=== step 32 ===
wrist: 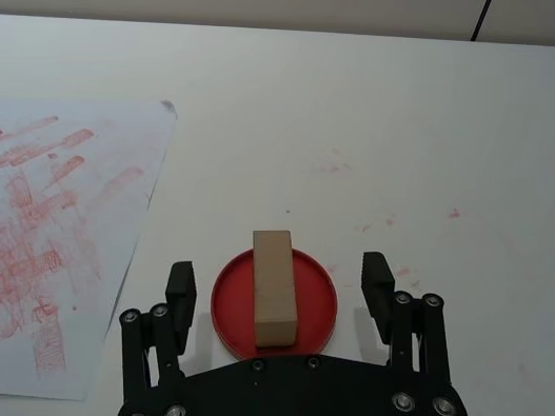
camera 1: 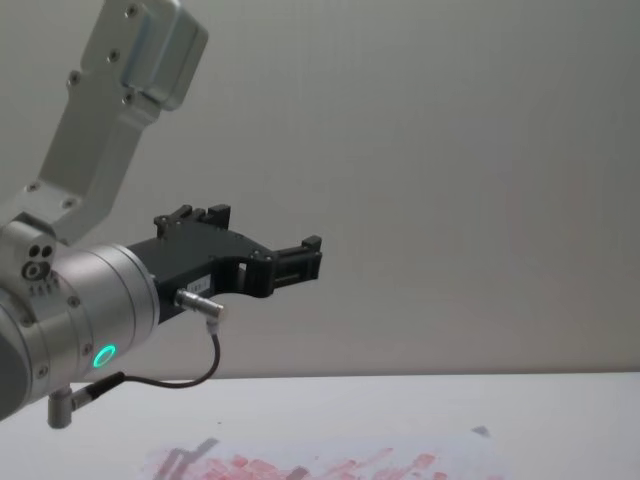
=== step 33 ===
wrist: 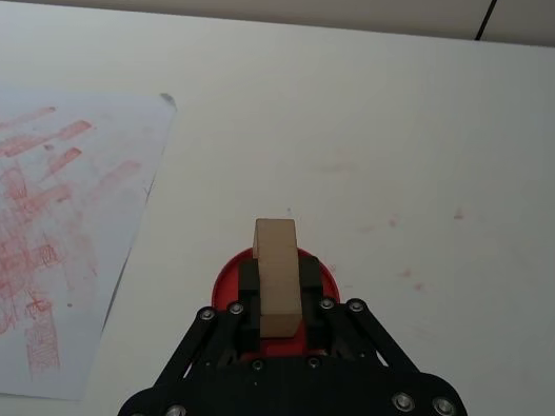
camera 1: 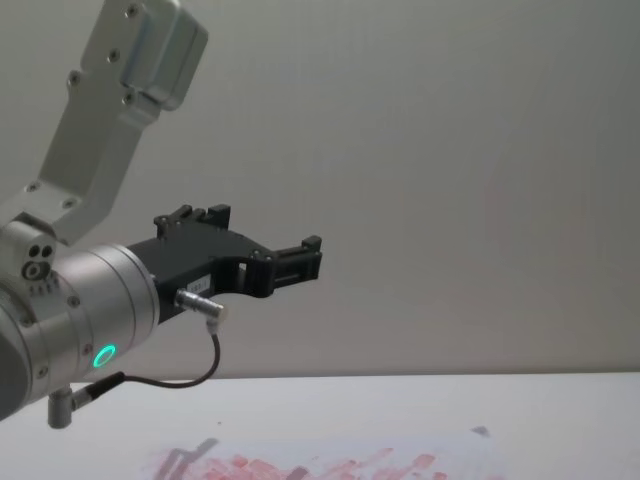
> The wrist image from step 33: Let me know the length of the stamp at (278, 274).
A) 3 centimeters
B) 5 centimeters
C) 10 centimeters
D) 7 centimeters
B
